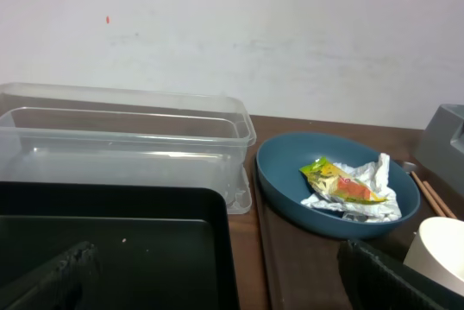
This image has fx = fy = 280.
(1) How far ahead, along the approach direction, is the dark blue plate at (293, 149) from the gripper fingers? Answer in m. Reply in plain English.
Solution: Depth-wise, along the approach, the dark blue plate lies in front of the fingers by 0.326 m.
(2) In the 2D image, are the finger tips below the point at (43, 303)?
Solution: No.
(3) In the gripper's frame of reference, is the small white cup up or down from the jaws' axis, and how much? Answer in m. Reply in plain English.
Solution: Relative to where the jaws point in the wrist view, the small white cup is 0.110 m down.
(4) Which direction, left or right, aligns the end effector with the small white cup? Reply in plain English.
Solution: The lateral correction needed for the small white cup is to the right.
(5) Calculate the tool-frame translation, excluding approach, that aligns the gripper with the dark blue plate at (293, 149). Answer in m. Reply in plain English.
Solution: To line the gripper up with the dark blue plate at (293, 149) in its own frame, it should move 0.118 m right and 0.111 m down.
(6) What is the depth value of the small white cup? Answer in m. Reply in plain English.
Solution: The small white cup is at a depth of 0.239 m.
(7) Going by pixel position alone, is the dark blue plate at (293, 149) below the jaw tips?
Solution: No.
